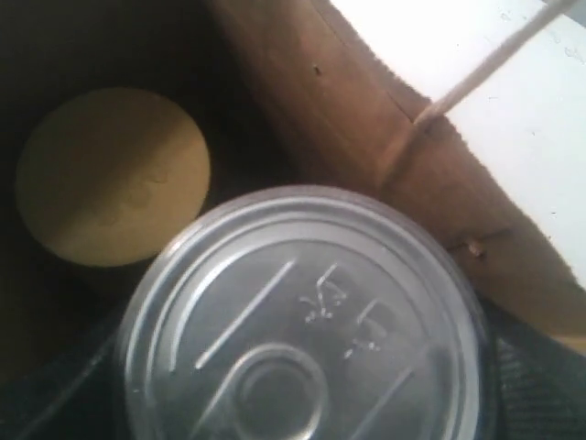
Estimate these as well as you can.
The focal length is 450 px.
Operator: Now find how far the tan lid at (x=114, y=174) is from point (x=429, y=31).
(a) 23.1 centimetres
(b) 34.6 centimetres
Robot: b
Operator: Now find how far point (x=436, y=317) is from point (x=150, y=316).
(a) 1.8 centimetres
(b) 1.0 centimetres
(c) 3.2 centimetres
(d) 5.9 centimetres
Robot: d
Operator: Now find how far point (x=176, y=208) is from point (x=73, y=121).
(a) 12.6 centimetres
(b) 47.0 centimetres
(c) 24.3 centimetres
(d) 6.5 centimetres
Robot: d
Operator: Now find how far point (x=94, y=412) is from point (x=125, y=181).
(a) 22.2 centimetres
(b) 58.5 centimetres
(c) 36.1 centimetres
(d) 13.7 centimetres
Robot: d
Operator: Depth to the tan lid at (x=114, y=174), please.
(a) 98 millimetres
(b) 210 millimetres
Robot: b
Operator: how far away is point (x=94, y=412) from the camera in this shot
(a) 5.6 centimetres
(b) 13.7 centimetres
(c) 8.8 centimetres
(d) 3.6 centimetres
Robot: c
